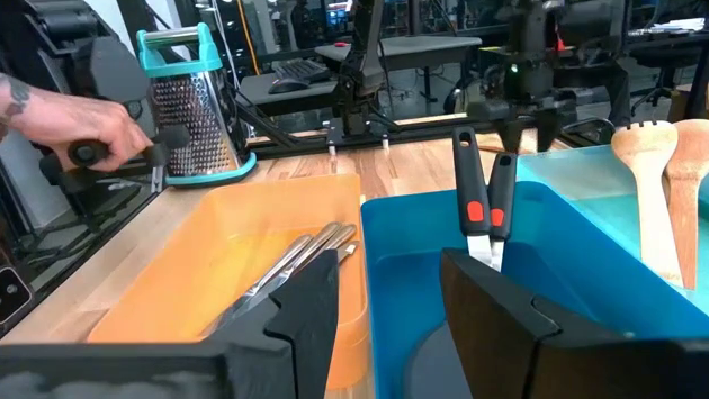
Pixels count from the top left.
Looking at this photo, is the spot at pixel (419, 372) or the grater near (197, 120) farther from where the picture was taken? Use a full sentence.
In this photo, of the spot at pixel (419, 372) and the grater near (197, 120), the more distant one is the grater near (197, 120).

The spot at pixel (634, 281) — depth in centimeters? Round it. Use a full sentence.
The spot at pixel (634, 281) has a depth from the camera of 24 centimetres.

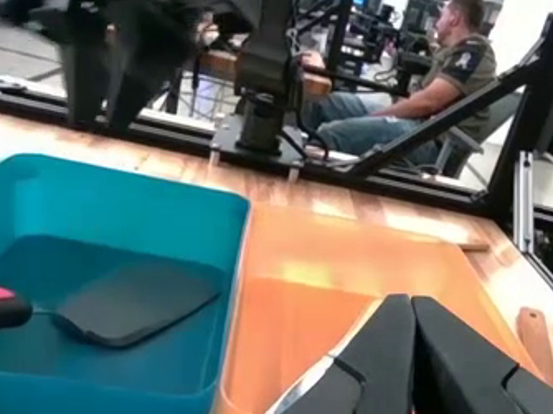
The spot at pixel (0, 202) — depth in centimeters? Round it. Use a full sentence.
The spot at pixel (0, 202) has a depth from the camera of 44 centimetres.

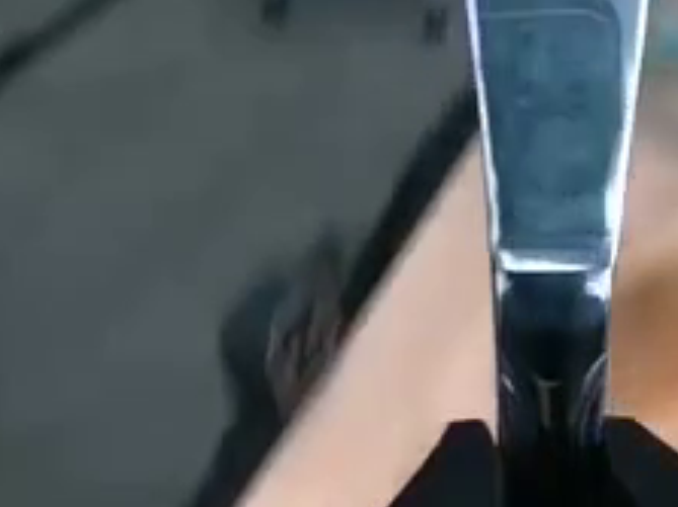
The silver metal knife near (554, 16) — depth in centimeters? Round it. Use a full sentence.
The silver metal knife near (554, 16) has a depth from the camera of 9 centimetres.

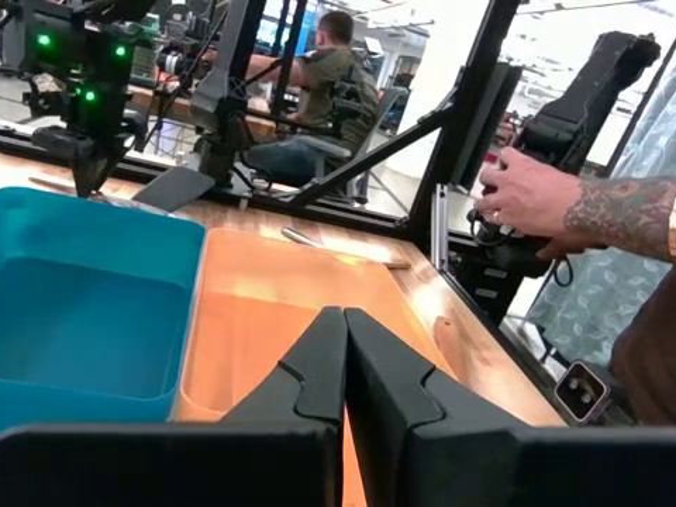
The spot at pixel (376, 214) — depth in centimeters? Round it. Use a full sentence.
The spot at pixel (376, 214) has a depth from the camera of 89 centimetres.

